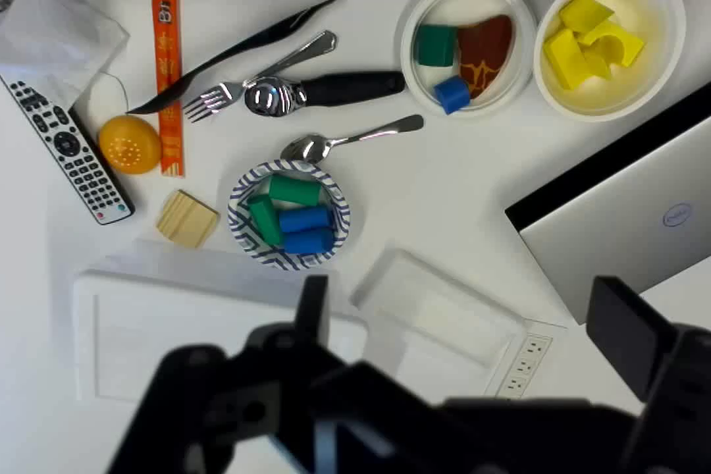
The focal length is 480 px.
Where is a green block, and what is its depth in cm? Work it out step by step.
Position in the image: (436, 45)
Edges: (414, 45), (457, 46)
Span in the image = sqrt((457 - 414)^2 + (46 - 45)^2) = 43 px
True span ≈ 4.6 cm
Depth = focal length * true span / span in the image = 480 * 4.6 / 43 = 51.3 cm
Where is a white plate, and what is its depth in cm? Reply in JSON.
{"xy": [413, 86], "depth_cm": 54.8}
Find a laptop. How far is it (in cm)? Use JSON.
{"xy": [659, 210], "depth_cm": 58.9}
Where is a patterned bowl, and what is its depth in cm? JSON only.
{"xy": [241, 226], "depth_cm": 60.1}
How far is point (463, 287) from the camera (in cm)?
69.1
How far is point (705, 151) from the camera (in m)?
0.548
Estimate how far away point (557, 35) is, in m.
0.530
